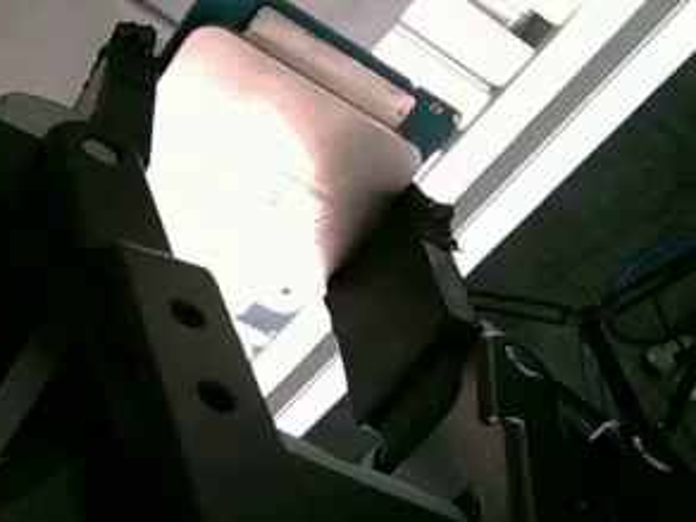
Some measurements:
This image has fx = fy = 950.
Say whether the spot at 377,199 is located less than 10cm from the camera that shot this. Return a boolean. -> false
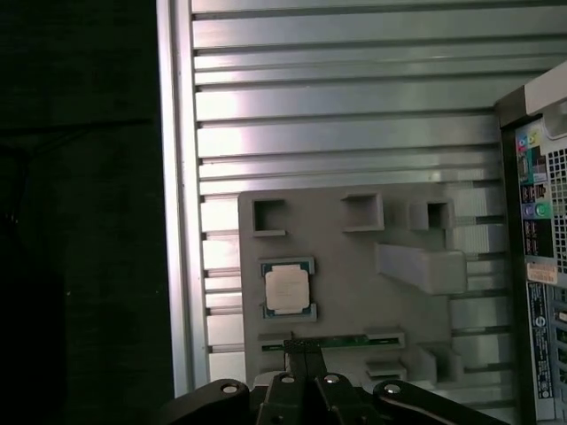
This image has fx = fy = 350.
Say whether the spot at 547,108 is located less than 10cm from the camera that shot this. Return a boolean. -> false
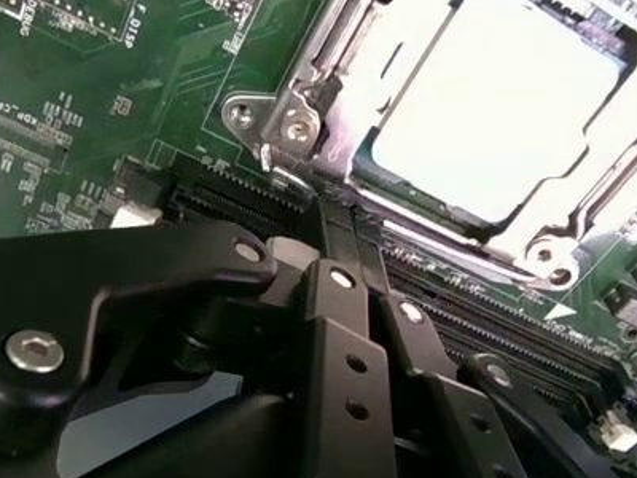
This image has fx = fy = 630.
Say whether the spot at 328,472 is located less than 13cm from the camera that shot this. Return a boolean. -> true
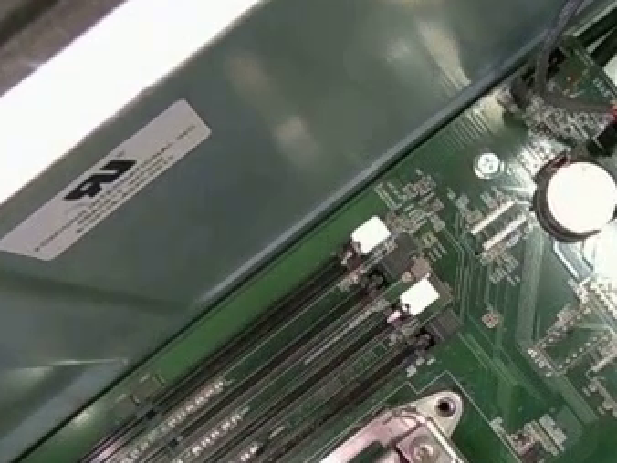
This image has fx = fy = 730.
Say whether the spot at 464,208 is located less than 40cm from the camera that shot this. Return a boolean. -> true
